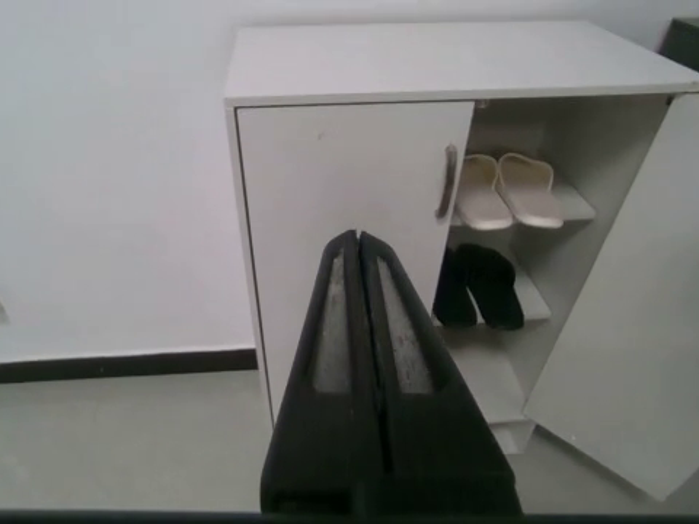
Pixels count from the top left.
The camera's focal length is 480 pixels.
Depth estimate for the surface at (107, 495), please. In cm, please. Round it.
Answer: Somewhere near 91 cm.
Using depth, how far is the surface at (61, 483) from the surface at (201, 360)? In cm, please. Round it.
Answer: That's roughly 37 cm.
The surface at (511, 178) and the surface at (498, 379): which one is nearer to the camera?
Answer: The surface at (511, 178) is closer to the camera.
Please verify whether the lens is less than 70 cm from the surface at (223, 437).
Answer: no
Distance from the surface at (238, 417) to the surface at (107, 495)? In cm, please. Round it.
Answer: Best guess: 29 cm.
